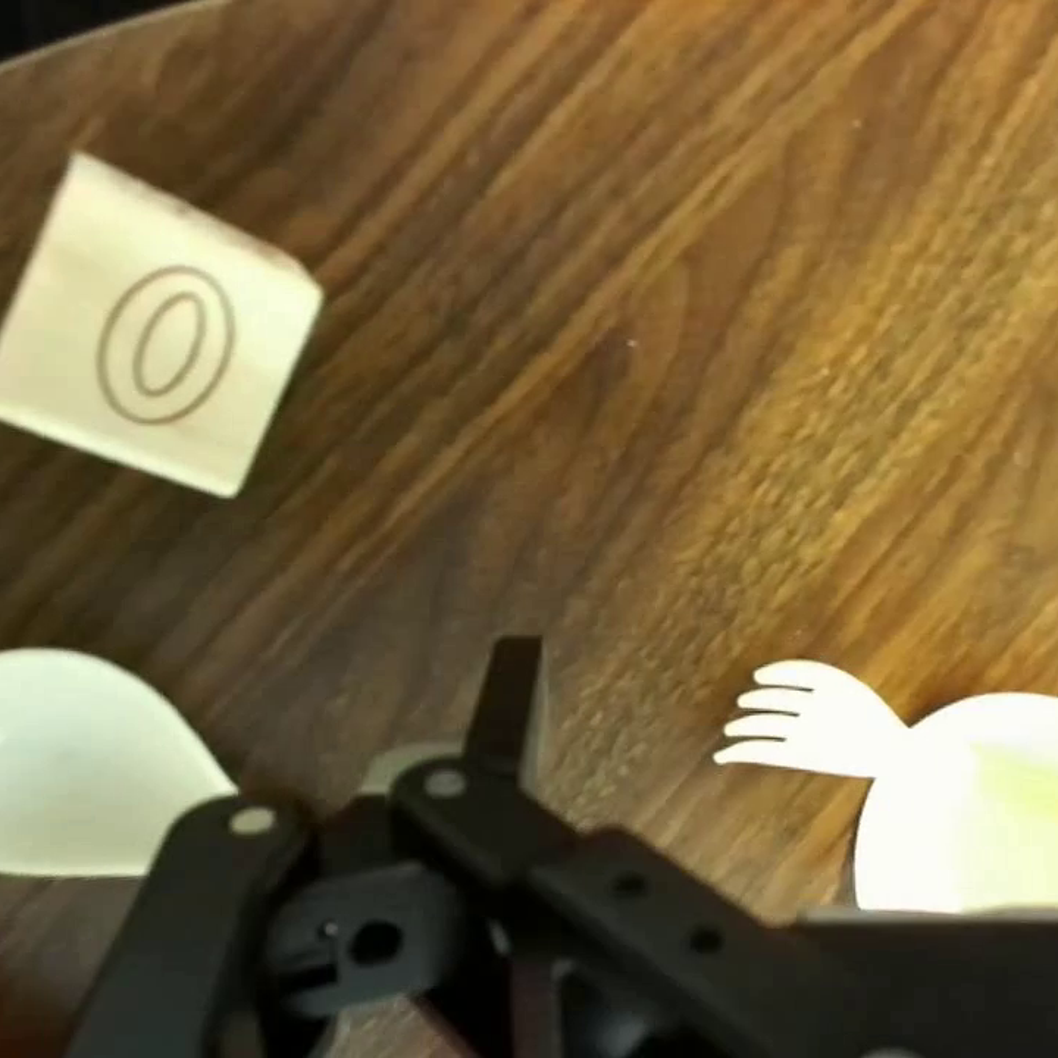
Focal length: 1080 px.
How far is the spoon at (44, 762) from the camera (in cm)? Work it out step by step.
Physical size ≈ 3.7 cm
Opposite edges: (44, 648), (44, 877)
Size in the image = 877 - 648 = 229 px
Depth = focal length × physical size / size in the image = 1080 × 3.7 / 229 = 17.4 cm
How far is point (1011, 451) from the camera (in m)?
0.257
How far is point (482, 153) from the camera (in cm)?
17.3
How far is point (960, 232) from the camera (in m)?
0.225
